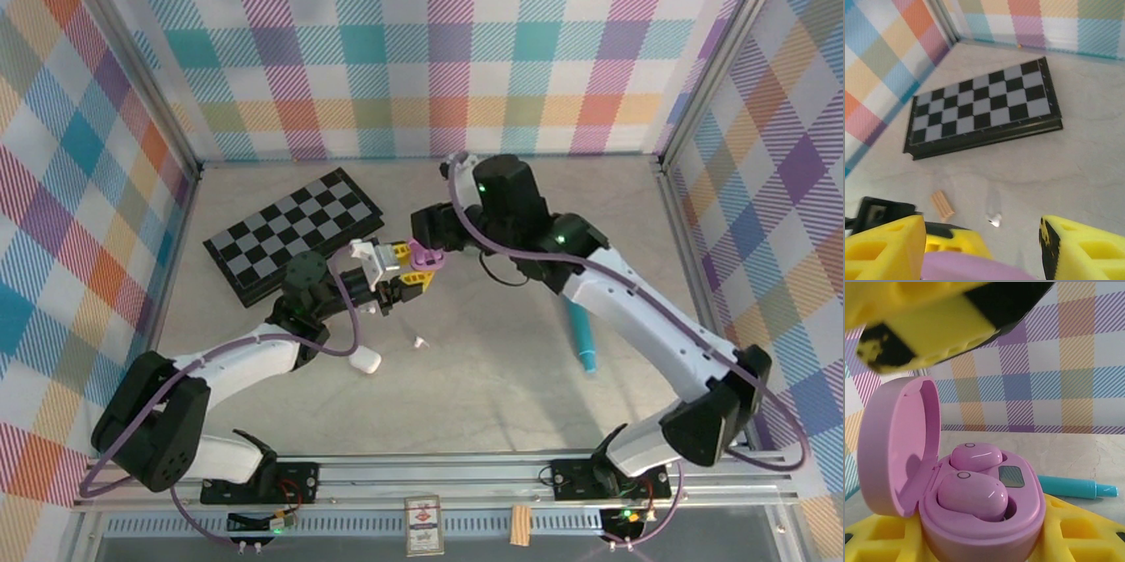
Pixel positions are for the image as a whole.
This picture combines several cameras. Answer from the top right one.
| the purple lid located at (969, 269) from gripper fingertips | 0.025 metres |
